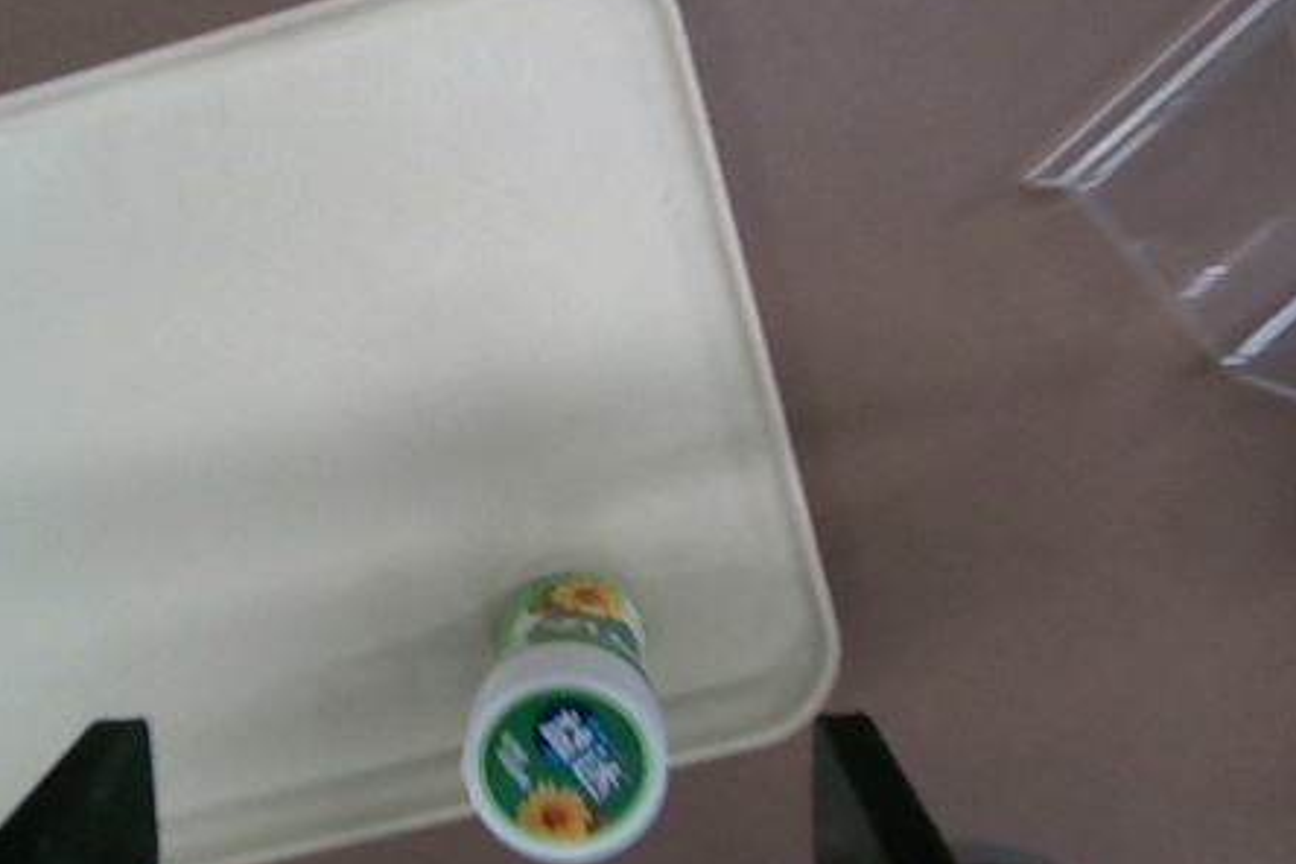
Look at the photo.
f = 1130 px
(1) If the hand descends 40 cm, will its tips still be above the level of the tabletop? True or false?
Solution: false
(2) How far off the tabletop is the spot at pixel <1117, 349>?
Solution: It's 0.0 cm up.
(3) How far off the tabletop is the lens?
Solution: The camera is at 36.2 cm.
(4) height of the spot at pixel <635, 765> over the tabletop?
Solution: Its height is 9.7 cm.
